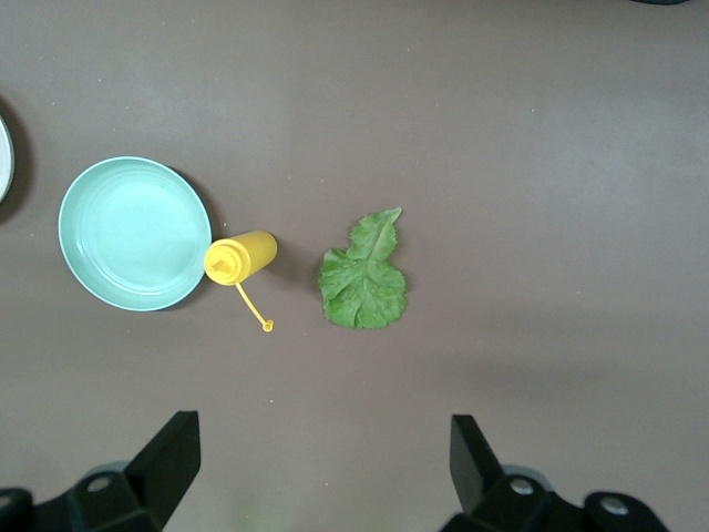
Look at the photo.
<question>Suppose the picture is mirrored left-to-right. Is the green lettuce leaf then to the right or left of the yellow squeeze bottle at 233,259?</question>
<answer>left</answer>
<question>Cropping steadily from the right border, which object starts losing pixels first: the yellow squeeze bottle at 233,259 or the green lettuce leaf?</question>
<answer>the green lettuce leaf</answer>
